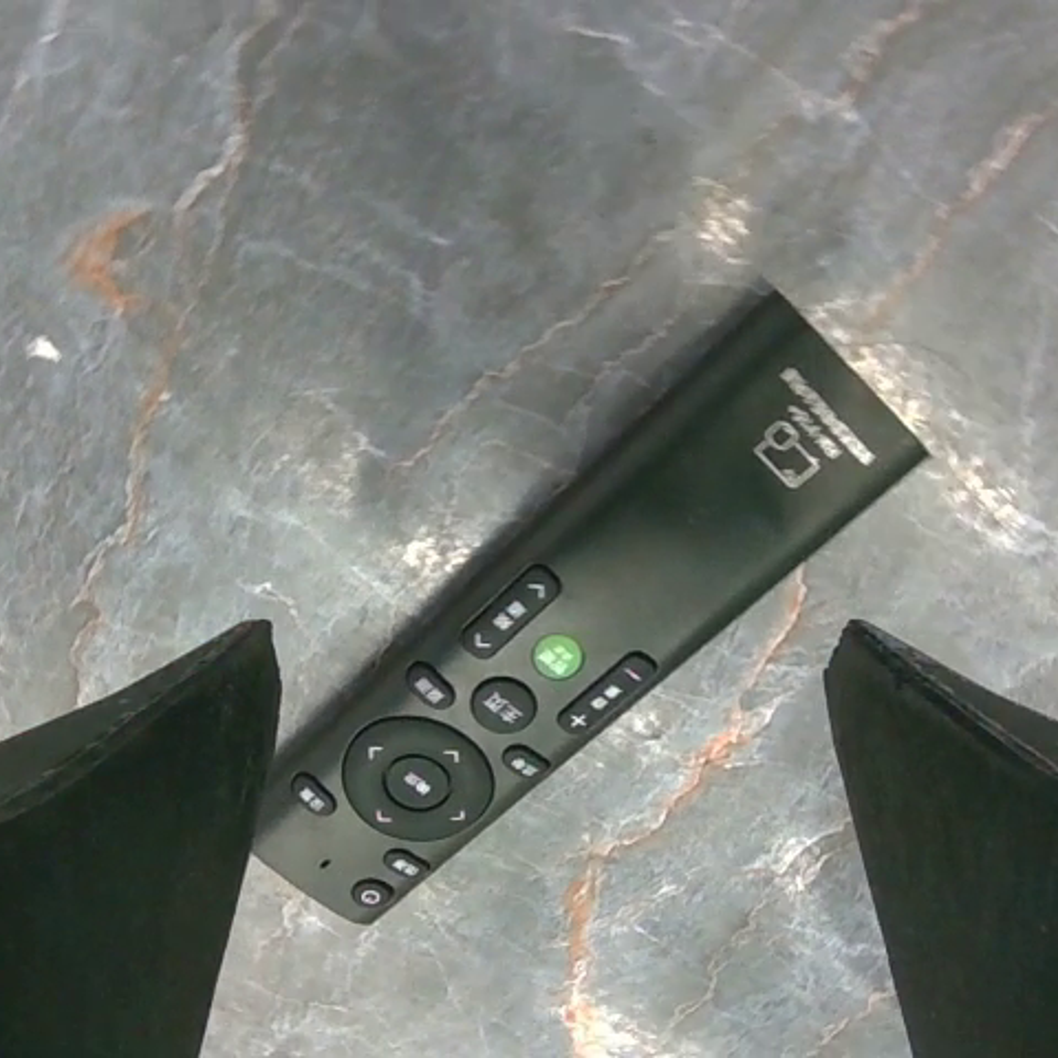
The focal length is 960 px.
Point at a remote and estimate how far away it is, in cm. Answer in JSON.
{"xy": [765, 450], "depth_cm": 15.8}
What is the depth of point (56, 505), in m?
0.182
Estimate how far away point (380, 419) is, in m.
0.173
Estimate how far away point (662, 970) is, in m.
0.223
